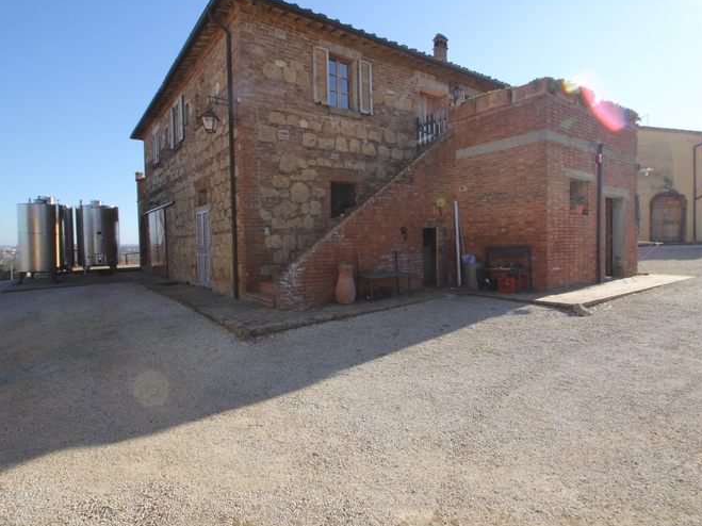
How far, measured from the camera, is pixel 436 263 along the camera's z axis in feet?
32.4

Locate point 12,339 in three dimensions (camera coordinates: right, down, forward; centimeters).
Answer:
(-544, 122, 640)

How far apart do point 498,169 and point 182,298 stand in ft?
25.5

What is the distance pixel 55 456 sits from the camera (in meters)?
2.96

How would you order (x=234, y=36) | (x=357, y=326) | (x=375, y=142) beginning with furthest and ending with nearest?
1. (x=375, y=142)
2. (x=234, y=36)
3. (x=357, y=326)

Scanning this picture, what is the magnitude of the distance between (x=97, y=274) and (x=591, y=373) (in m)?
18.0

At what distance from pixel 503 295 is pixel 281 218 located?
4.96 metres

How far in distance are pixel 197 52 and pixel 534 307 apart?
1021 cm

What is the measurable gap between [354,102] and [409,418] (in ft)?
27.1

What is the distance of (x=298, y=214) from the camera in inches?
345

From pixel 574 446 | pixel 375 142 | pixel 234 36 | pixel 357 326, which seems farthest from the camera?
pixel 375 142

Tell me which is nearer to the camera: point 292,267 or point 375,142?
point 292,267

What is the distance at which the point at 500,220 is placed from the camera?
891 cm

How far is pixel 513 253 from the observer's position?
862cm

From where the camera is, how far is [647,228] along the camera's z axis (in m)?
24.2

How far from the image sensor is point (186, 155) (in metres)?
11.8

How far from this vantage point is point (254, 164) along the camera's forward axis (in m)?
8.16

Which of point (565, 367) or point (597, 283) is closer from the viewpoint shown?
point (565, 367)

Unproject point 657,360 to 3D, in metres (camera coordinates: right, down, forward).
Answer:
(3.58, 1.13, 4.54)

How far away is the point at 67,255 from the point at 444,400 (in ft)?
60.1

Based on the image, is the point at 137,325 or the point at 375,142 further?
the point at 375,142

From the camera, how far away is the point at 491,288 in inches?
351

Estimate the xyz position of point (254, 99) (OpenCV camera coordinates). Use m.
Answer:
(-2.02, -3.43, 8.14)
